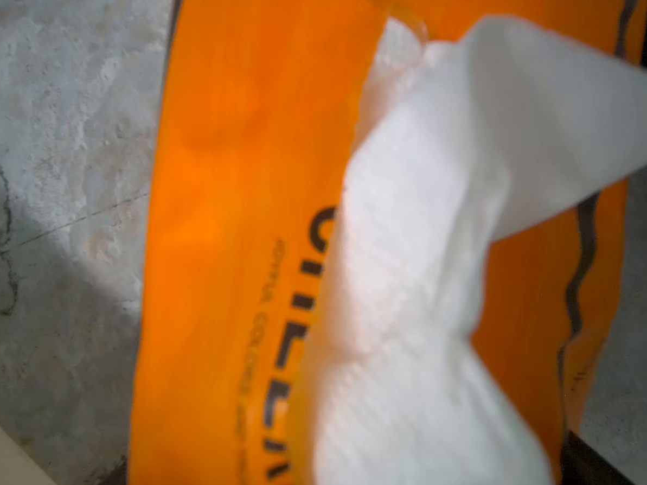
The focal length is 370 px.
Relative to the jaws and in their own frame, the orange pack is 11 mm to the left, 94 mm up and 4 mm forward.
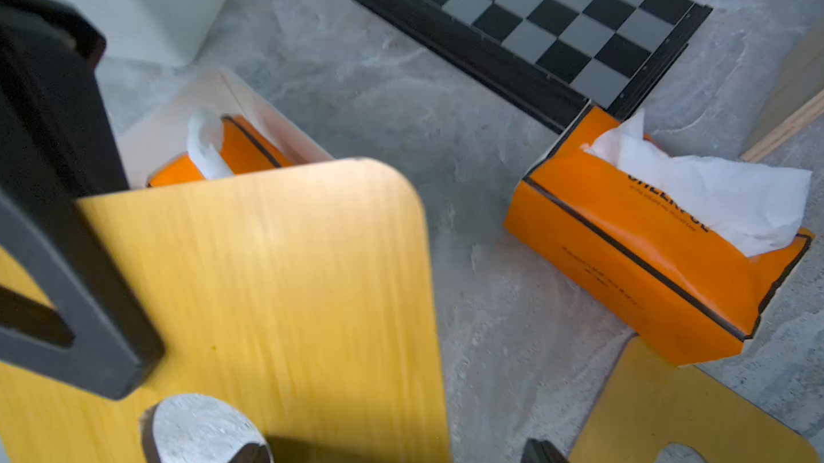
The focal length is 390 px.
Relative to the jaws and in their own frame, the white tissue at [749, 200] is 197 mm to the right, 12 mm up and 140 mm forward.
